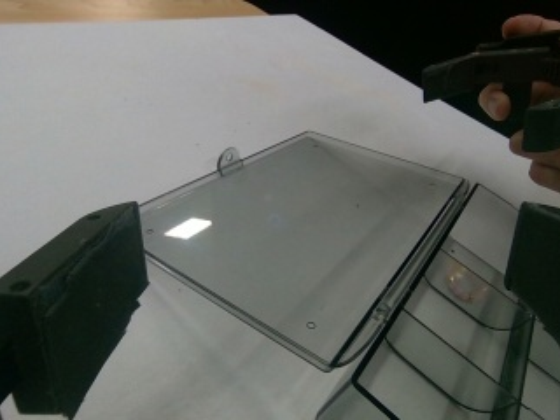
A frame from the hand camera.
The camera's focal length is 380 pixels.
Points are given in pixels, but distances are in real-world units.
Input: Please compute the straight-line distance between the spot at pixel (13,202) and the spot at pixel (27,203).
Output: Around 0.6cm.
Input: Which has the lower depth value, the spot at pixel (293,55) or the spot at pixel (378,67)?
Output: The spot at pixel (293,55).
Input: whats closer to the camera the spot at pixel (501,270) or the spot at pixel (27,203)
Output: The spot at pixel (27,203).
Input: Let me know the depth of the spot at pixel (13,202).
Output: Around 17.6cm.
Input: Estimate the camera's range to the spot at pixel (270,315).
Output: Around 17.5cm.
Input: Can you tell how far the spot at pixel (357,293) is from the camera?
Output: Around 20.2cm.
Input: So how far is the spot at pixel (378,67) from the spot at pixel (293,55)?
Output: Around 13.8cm.
